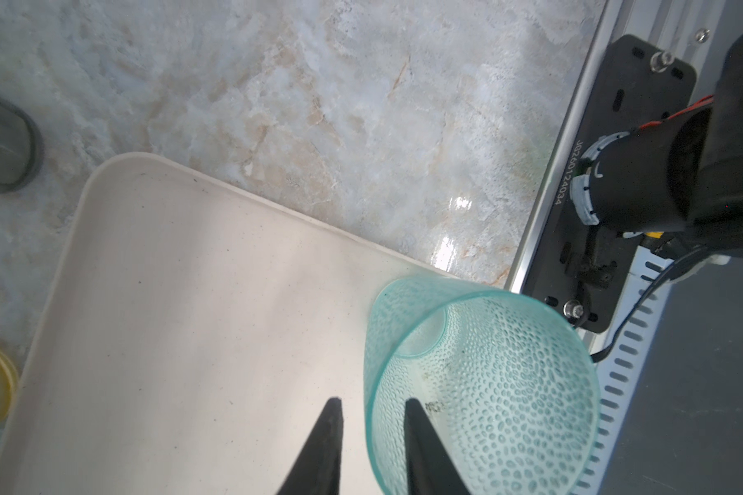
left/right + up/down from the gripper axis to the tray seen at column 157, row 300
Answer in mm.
You'd move 144 mm left and 21 mm down.

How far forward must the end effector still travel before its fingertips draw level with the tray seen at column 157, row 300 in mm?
Looks like 93 mm.

